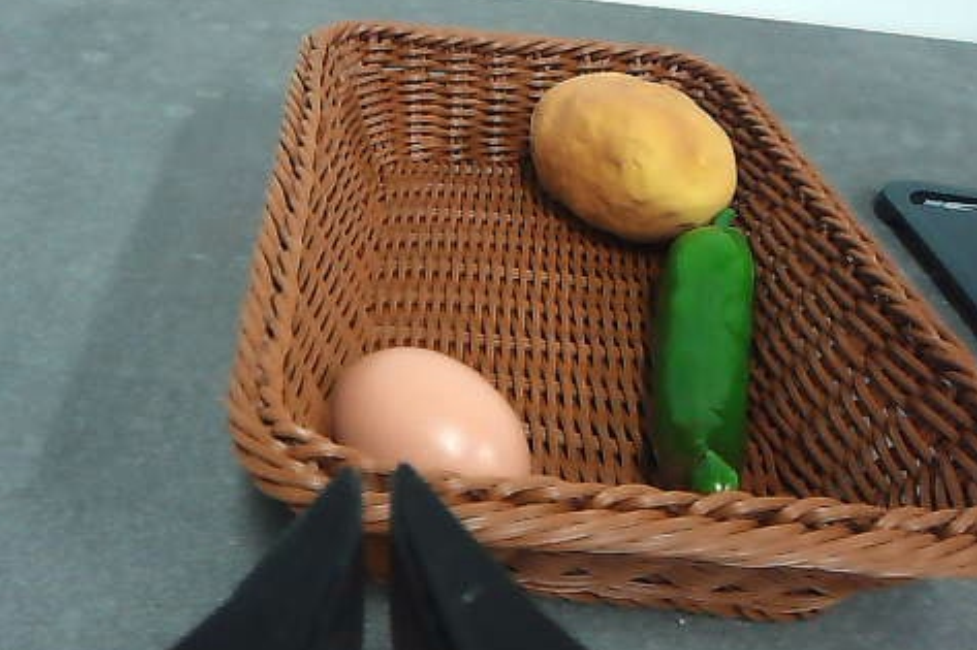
- required jaw opening for the orange-yellow round fruit: 8.6 cm
- Euclidean distance the wicker basket located at x=323, y=186 to the orange-yellow round fruit located at x=631, y=153: 11.9 cm
- more remote of the orange-yellow round fruit and the green pepper: the orange-yellow round fruit
